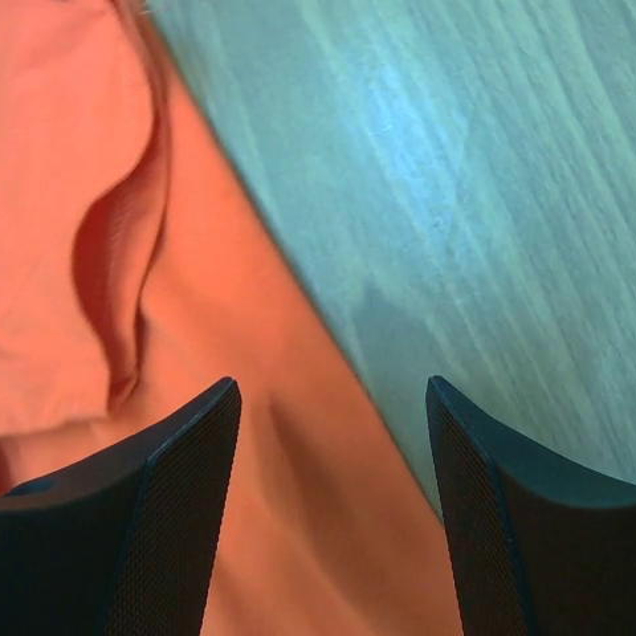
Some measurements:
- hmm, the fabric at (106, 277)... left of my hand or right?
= left
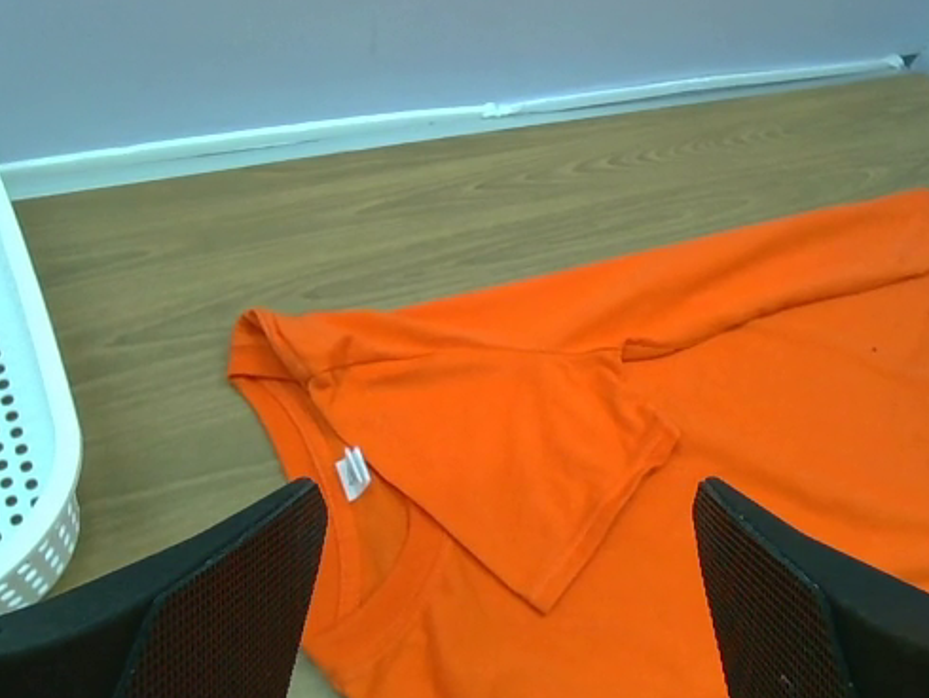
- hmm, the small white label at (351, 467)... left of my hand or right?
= left
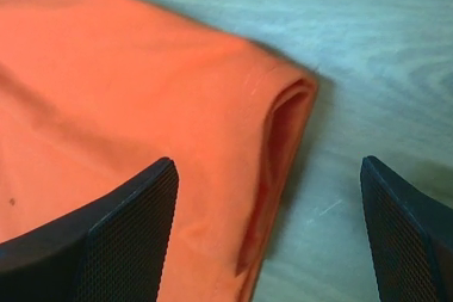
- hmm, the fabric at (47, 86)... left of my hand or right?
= left
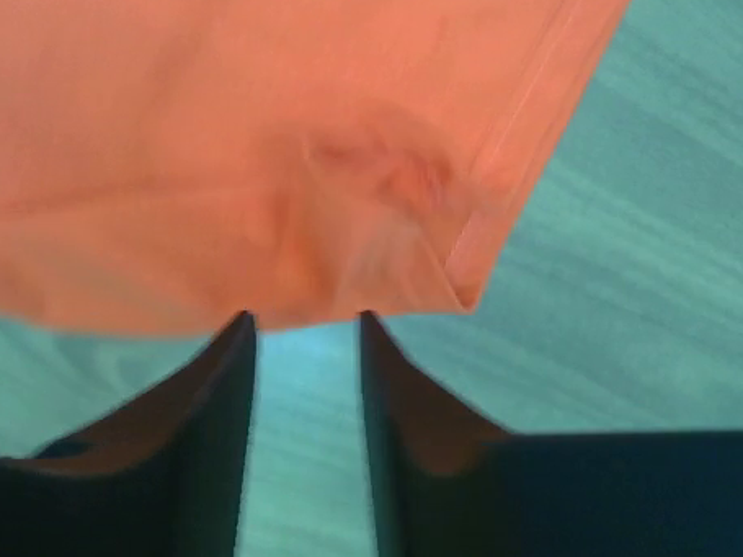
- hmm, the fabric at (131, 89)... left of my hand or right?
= left
